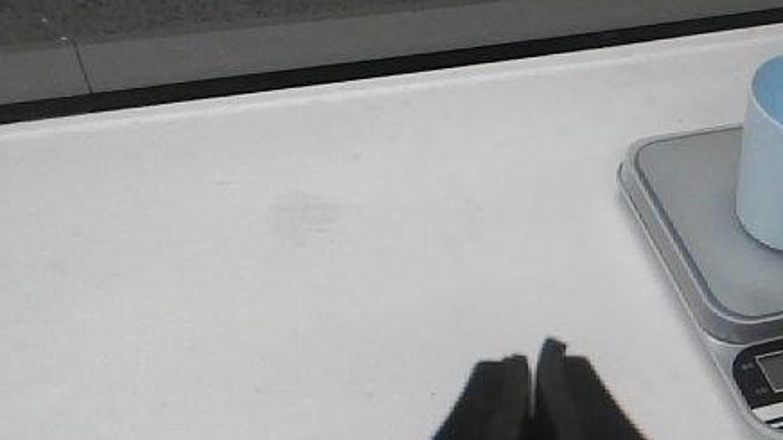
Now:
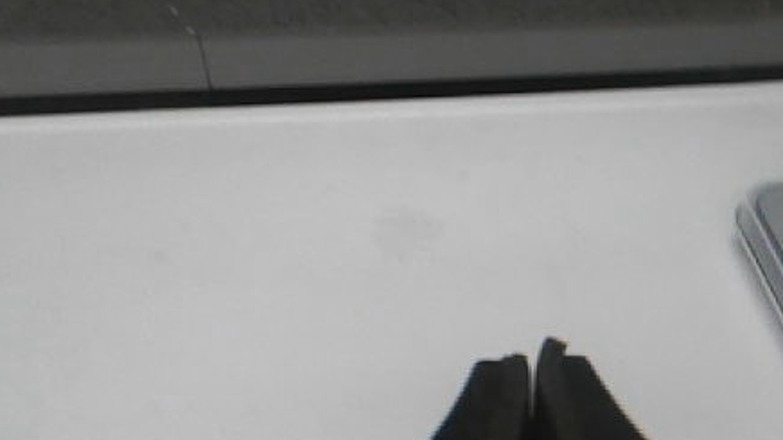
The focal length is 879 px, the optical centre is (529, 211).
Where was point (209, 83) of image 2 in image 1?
[94, 89]
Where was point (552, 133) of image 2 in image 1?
[443, 110]
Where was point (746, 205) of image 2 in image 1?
[626, 162]
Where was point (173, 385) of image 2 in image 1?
[83, 388]
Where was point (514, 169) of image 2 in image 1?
[408, 148]
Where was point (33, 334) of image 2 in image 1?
out of view
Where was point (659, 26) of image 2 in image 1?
out of view
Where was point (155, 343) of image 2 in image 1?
[62, 350]
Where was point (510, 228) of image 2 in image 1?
[407, 205]
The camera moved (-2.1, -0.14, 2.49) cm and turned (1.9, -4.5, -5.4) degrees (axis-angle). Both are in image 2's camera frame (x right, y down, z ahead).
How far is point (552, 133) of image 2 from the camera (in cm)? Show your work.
In image 1: (443, 110)
Lens distortion: small
Without the rotation = (443, 110) rotated by (-1.9, 4.5, 5.4) degrees = (521, 135)
Parallax in x = 521 - 552 = -31 px
Pixels from centre = 521 - 529 = -8 px
Depth = (focal length * move right - pixels from centre * move ahead) / parallax = (879 * (-2.1) - (-8) * 2.49) / (-31) = (-1845.9 - (-19.92)) / (-31) = -1825.98 / (-31) = 58.9 cm
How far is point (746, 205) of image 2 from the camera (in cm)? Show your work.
In image 1: (626, 162)
Lens distortion: small
Without the rotation = (626, 162) rotated by (-1.9, 4.5, 5.4) degrees = (699, 203)
Parallax in x = 699 - 746 = -47 px
Pixels from centre = 699 - 529 = 170 px
Depth = (focal length * move right - pixels from centre * move ahead) / parallax = (879 * (-2.1) - 170 * 2.49) / (-47) = (-1845.9 - 423.3) / (-47) = -2269.2 / (-47) = 48.3 cm
